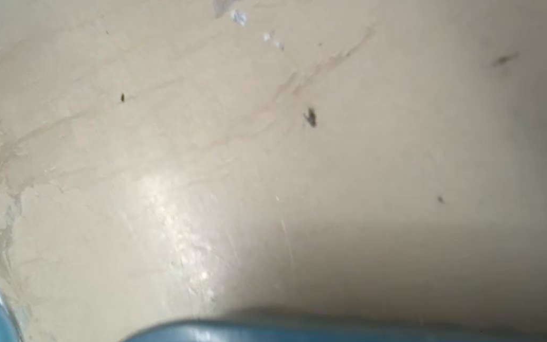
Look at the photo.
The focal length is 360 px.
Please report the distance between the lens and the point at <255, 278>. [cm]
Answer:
14.6
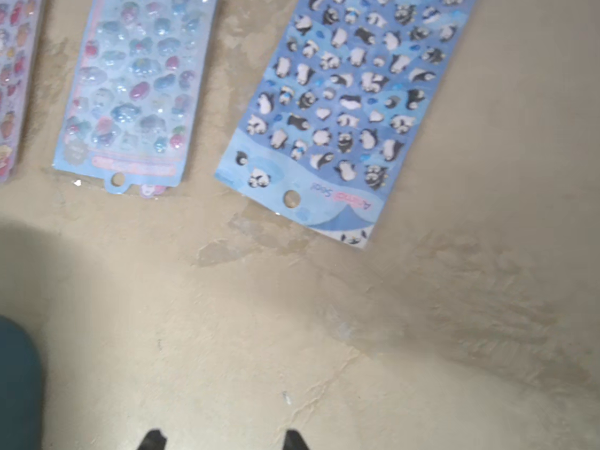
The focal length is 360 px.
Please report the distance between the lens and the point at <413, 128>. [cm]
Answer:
22.2
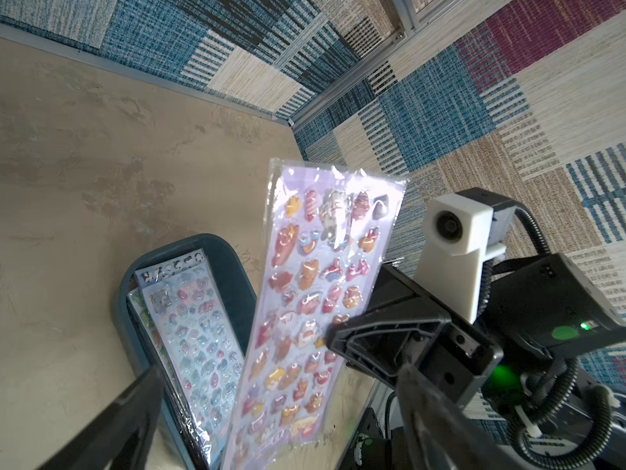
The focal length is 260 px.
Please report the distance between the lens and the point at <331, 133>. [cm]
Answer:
79.7
